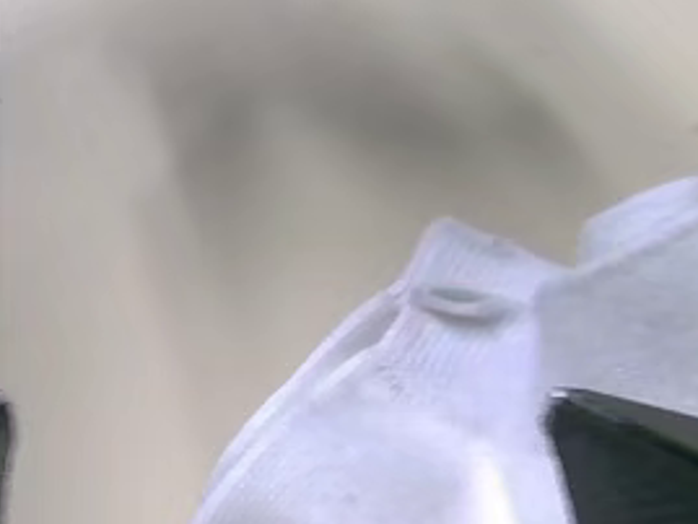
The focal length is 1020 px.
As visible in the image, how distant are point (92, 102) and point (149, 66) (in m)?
0.02

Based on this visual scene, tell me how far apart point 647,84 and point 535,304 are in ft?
0.19

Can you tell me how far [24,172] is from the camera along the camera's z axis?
29.3 centimetres

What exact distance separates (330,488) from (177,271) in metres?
0.08

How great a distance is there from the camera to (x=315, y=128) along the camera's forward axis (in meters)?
0.26

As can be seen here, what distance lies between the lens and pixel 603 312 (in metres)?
0.19

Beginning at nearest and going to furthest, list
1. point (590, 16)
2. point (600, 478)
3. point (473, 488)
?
point (600, 478) → point (473, 488) → point (590, 16)

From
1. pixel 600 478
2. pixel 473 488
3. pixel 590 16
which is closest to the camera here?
pixel 600 478

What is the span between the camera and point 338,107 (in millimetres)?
256

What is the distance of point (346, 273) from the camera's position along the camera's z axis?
22.0cm

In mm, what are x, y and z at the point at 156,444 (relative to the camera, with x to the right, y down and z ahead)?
(-41, 39, 212)

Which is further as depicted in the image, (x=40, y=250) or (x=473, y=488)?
(x=40, y=250)

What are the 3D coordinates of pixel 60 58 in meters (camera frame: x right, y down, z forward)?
(-0.094, -0.066, 0.324)

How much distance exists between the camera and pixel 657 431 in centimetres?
9.0

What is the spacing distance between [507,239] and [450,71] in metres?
0.06

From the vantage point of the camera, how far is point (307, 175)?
0.806 feet

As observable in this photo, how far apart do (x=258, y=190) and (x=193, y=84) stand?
0.05 meters

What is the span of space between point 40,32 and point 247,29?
0.294 feet

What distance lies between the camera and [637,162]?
210 mm

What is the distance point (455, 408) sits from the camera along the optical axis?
0.19 meters

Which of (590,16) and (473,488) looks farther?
(590,16)

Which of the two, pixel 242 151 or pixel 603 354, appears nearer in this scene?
pixel 603 354

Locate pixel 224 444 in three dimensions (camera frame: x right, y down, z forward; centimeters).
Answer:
(-2.6, 3.7, 20.5)
